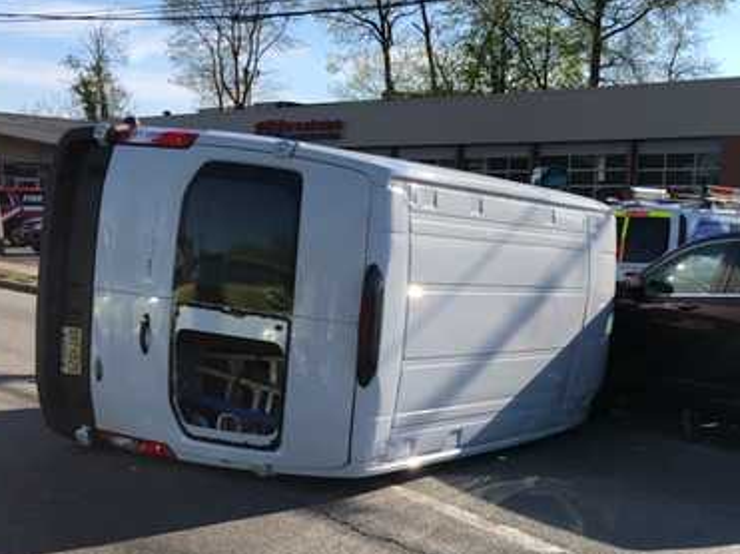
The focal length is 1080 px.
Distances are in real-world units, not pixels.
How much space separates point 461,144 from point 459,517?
33.9 meters

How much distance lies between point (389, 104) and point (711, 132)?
1394cm

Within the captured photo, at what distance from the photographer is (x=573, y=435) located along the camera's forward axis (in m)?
8.06

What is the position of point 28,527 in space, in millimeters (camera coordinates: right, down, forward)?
(-1713, 1263, 5512)

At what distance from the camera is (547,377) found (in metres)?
7.19

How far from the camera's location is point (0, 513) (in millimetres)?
5754

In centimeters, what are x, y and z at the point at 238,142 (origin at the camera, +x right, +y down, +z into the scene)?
(-69, -71, 581)

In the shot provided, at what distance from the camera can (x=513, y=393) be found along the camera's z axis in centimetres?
690

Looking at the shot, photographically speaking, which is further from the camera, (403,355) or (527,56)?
(527,56)

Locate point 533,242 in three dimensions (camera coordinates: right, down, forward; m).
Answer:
(1.04, -0.22, 6.78)

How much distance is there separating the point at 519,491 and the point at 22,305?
38.1 feet

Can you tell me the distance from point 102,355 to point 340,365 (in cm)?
151

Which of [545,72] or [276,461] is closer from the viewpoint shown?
[276,461]

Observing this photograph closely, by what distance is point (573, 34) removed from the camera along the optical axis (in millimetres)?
48496

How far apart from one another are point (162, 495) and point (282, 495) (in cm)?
67

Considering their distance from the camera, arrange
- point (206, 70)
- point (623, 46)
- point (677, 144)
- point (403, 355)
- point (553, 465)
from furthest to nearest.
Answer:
point (206, 70), point (623, 46), point (677, 144), point (553, 465), point (403, 355)

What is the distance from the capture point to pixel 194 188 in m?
5.92

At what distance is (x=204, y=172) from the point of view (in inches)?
232

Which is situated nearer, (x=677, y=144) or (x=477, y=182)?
(x=477, y=182)

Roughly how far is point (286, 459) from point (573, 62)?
150 feet

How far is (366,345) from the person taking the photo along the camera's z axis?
562 cm

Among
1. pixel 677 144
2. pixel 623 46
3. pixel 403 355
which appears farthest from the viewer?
pixel 623 46

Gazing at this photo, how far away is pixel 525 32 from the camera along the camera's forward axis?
5064 centimetres
